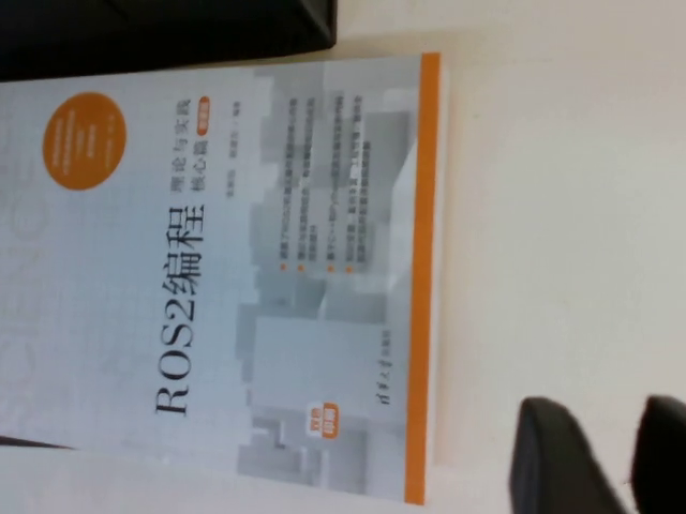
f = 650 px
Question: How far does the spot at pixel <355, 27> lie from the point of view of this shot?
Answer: The camera is 26 cm from the spot at pixel <355, 27>.

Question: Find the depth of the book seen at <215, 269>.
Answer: It's about 24 cm away.

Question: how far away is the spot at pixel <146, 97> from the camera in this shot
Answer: It's 25 cm away.

